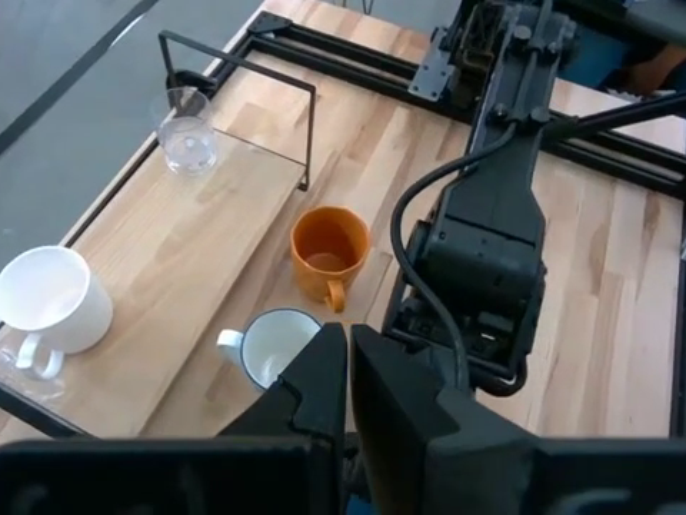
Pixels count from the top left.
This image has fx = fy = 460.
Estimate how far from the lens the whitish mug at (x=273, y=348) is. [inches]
17.5 inches
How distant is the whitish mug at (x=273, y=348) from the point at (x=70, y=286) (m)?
0.199 meters
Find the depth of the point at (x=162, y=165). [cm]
59.5 centimeters
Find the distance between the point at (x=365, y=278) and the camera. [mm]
603 millimeters
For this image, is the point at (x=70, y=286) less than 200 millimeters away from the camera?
no
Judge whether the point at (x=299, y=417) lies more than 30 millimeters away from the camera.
yes
